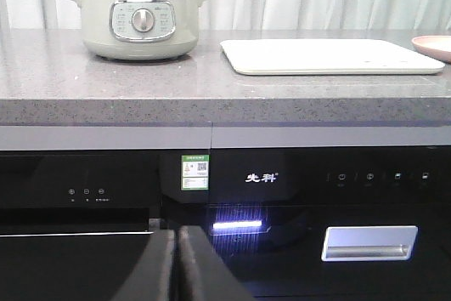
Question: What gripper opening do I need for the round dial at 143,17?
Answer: approximately 4 centimeters

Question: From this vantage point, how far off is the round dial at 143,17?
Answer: approximately 75 centimeters

